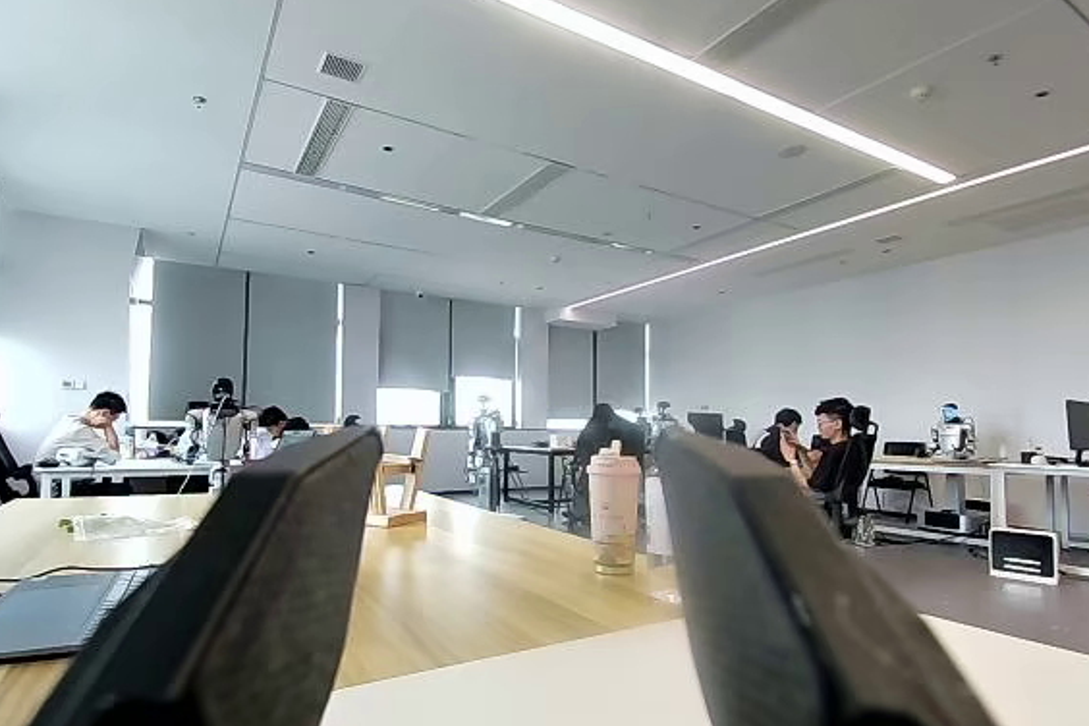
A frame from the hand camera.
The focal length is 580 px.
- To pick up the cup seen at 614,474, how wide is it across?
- 6.0 cm
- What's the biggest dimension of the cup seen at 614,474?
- 16.8 cm
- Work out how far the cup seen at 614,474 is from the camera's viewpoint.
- 76.1 cm
